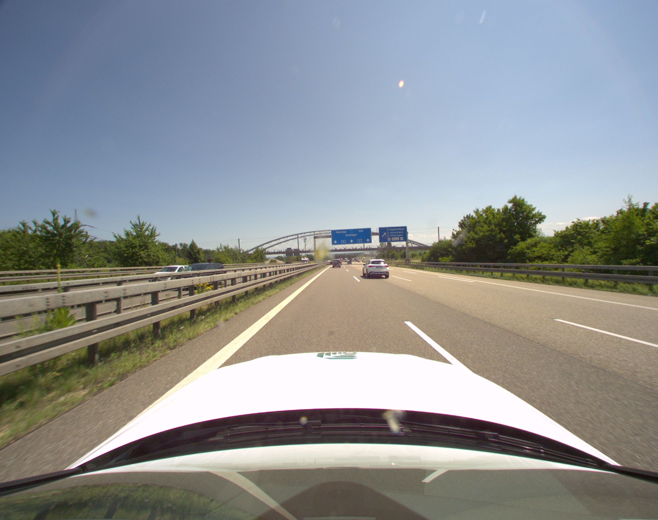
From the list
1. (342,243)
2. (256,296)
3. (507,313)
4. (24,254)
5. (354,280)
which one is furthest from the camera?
(342,243)

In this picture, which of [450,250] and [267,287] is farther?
[450,250]

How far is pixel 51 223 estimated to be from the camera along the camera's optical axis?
21654mm

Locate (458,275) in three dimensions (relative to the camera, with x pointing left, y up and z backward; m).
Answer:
(-12.56, -1.65, -24.84)

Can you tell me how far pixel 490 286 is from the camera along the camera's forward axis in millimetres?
13937

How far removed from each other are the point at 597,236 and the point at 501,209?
11953 mm

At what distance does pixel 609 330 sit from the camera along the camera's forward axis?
521cm

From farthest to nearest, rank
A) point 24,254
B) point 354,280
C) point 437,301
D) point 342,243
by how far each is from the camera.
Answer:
point 342,243 > point 24,254 > point 354,280 > point 437,301

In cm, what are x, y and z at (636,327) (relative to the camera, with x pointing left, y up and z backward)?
(-662, -150, -539)

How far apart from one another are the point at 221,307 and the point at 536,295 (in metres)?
12.3

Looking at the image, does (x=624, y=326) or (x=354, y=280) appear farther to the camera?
(x=354, y=280)

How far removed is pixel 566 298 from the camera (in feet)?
31.5

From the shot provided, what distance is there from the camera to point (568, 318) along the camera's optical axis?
20.9ft

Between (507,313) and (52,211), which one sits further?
(52,211)

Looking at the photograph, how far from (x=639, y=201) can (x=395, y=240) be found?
138 feet

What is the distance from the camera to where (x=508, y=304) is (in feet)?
27.6

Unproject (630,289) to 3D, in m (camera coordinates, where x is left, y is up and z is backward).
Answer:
(-13.30, -1.36, -11.01)

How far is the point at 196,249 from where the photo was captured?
1825 inches

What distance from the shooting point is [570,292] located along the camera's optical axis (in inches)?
441

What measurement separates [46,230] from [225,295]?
92.5 feet

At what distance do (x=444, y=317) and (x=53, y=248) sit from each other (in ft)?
109

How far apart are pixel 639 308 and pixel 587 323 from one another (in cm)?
356

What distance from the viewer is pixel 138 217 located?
33.0 m
